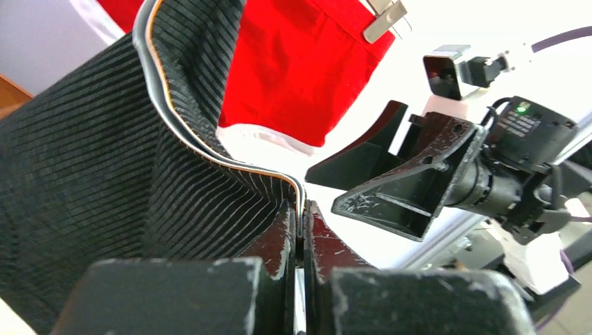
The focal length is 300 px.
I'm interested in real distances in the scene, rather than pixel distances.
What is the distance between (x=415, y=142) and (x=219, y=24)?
208mm

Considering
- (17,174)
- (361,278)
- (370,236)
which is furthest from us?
(370,236)

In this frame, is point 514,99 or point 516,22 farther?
point 516,22

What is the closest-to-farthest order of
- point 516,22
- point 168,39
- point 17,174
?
1. point 168,39
2. point 17,174
3. point 516,22

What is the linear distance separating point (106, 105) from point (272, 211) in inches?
4.33

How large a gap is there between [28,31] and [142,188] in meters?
0.46

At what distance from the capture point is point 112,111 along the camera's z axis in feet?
0.55

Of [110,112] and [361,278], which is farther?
[110,112]

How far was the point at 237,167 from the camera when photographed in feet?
0.49

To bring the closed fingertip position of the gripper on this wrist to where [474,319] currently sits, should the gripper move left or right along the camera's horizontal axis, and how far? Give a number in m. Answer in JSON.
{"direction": "right", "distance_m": 0.017}

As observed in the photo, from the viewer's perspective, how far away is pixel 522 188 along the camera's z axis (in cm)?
29.8

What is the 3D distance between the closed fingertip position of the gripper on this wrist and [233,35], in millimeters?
95

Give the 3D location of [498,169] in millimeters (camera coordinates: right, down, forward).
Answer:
(189, 2, 287)

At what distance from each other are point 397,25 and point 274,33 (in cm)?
20.7

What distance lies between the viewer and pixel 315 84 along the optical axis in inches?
15.49

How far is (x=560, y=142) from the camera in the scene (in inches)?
10.35

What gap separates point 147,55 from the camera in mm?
143

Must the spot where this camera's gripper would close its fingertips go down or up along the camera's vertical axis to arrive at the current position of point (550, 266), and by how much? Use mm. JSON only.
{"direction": "down", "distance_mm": 121}

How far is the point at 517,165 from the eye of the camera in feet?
0.90

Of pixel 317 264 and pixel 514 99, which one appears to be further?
pixel 514 99

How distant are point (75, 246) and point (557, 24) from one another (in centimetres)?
67.6

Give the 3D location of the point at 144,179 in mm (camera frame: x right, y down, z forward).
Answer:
(-93, 7, 178)

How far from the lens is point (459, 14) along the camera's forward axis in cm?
45.4

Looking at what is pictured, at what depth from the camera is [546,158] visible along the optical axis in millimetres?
272

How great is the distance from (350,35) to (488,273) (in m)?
0.39

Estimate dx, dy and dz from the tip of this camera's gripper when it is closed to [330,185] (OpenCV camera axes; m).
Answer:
(0.029, -0.002, 0.145)

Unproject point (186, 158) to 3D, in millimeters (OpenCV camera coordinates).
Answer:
(-63, -5, 164)
